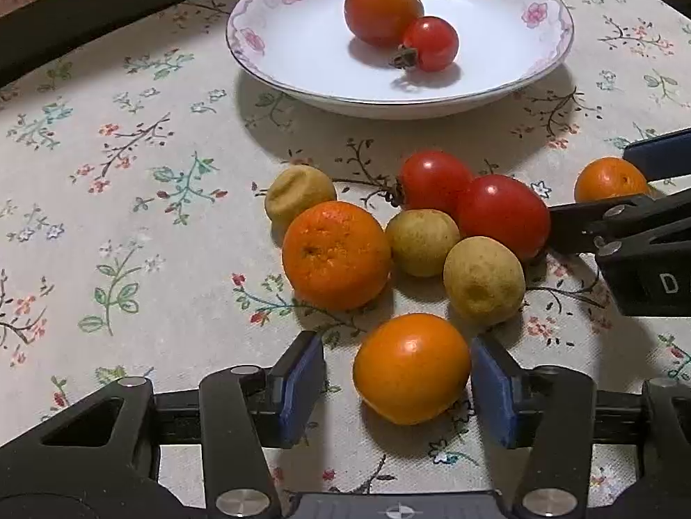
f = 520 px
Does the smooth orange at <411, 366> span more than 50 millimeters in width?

No

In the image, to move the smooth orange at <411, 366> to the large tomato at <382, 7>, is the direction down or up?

Up

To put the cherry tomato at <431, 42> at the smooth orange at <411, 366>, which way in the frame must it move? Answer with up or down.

Down

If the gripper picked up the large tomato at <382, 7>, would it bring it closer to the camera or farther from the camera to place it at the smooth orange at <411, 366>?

Closer

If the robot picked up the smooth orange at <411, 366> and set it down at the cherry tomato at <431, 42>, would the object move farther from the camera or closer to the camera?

Farther

